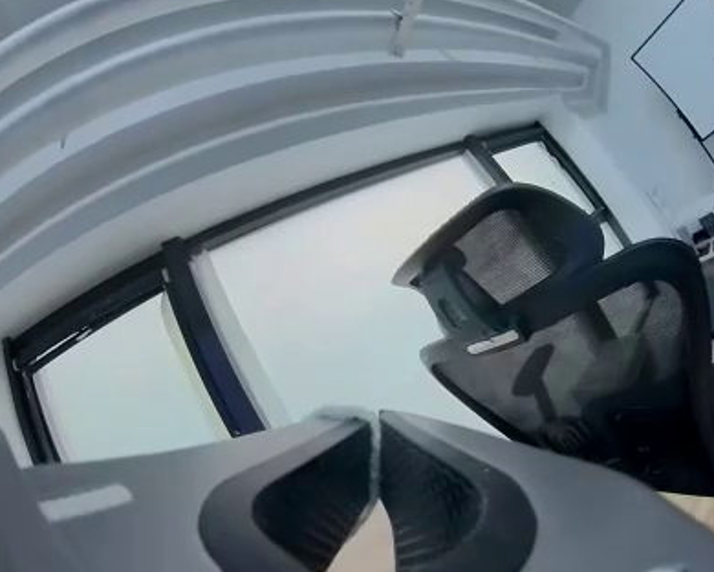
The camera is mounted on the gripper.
Please tell me the depth of the point at x=407, y=83 as seen from the camera. In cm, please. Roughly 112.5 cm from the viewpoint.
Please tell me the depth of the point at x=361, y=193 as seen from the camera. In cm, please. Roughly 128.4 cm from the viewpoint.
Please tell me the depth of the point at x=508, y=217 as seen from the camera. In cm, please. Roughly 29.9 cm from the viewpoint.
Please tell me the depth of the point at x=423, y=66 as seen from the camera. In cm, please. Roughly 109.0 cm from the viewpoint.
